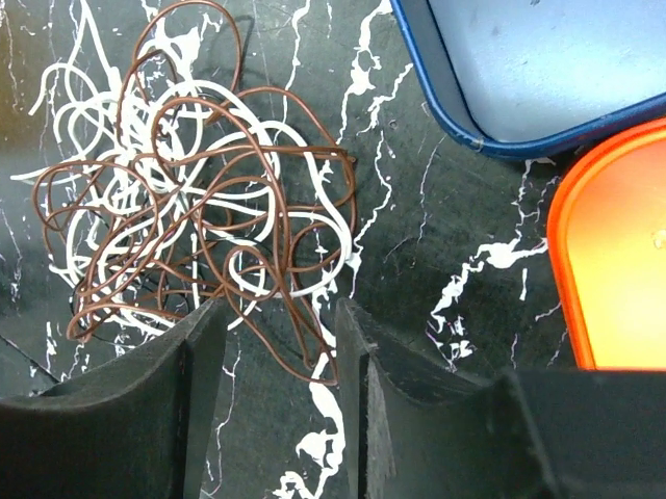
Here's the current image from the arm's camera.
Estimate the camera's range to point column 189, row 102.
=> Approximately 20.5 cm.
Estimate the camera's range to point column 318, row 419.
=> Approximately 21.2 cm.
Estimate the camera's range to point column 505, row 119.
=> Approximately 14.9 cm.
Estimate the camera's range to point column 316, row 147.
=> Approximately 17.8 cm.
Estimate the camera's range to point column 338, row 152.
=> Approximately 17.6 cm.
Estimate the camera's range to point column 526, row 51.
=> Approximately 14.3 cm.
